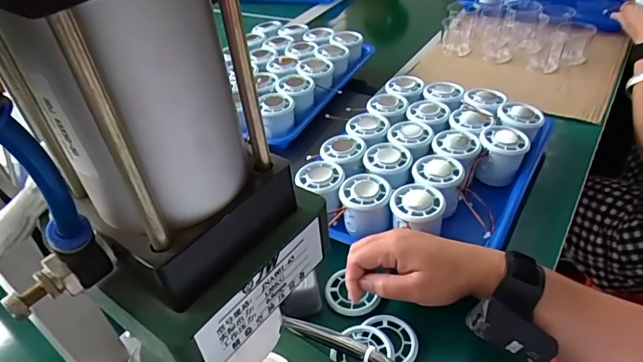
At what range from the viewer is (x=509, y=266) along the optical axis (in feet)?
1.32

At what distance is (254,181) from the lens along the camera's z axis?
0.652ft

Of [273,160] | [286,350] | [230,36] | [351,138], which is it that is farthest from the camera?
[351,138]

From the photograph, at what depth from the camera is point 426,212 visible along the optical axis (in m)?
0.49

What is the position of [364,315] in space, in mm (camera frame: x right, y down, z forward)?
(42, 133, 453)

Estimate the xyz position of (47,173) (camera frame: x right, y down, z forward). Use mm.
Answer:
(-85, -2, 141)

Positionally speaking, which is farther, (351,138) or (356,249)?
(351,138)

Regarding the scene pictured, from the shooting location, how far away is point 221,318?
0.18 meters

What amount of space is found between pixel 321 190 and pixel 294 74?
26.9cm

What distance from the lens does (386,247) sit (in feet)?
1.34

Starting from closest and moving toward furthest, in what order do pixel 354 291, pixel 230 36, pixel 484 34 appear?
pixel 230 36 → pixel 354 291 → pixel 484 34

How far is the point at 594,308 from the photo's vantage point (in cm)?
40.4

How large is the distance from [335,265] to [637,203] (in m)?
0.65

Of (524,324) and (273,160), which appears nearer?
(273,160)

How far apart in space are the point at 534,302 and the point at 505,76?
570 mm

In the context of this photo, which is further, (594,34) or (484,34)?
(484,34)

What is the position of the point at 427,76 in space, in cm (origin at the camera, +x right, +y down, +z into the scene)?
(20.9, -20.8, 91.6)

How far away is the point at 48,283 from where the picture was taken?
0.17 metres

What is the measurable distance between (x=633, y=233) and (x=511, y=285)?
535 mm

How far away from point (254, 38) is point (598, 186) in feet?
2.43

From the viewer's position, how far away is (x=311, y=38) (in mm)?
841

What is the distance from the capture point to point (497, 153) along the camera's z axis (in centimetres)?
55.9

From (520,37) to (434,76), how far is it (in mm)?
210
